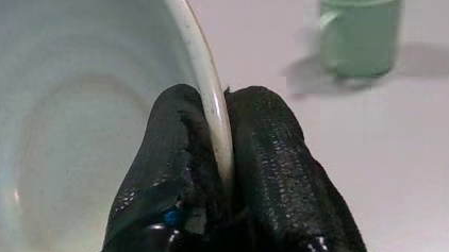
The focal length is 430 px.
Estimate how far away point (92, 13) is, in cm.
13.6
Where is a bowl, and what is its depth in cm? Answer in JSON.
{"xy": [12, 54], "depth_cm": 15.8}
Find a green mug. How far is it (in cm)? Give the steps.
Location: (362, 7)
Endpoints: (320, 27), (399, 27)
Size in pixels = 399 − 320 = 79 px
Real size ≈ 7.0 cm
Depth = focal length × real size / size in pixels = 430 × 7.0 / 79 = 38.1 cm
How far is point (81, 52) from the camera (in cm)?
14.7
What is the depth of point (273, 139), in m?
0.07
